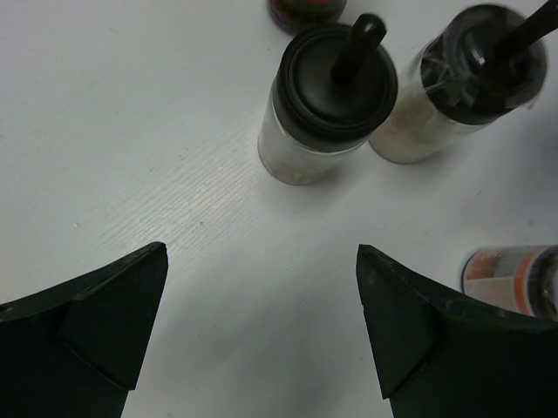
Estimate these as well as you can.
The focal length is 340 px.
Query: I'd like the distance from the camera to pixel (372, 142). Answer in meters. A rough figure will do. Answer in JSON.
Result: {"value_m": 0.28}
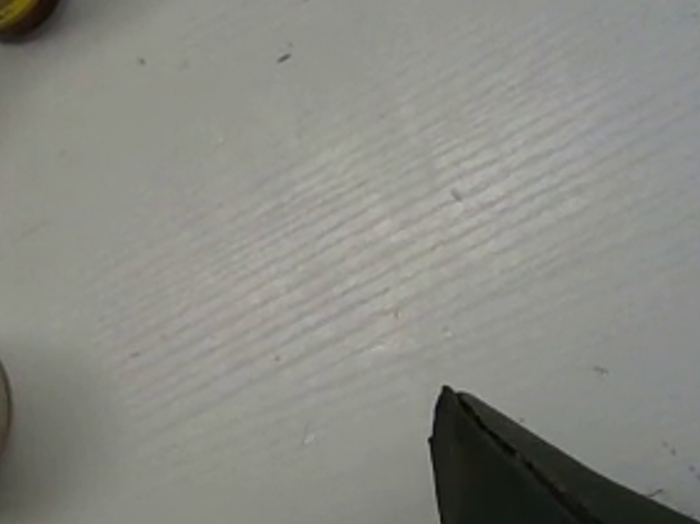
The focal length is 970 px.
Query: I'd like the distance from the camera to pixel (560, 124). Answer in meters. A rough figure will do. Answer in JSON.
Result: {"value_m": 0.30}
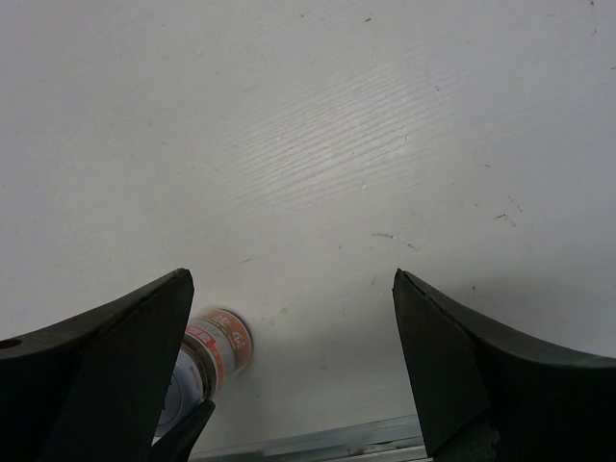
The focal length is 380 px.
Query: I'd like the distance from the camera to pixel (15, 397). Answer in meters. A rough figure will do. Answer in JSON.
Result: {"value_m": 0.06}
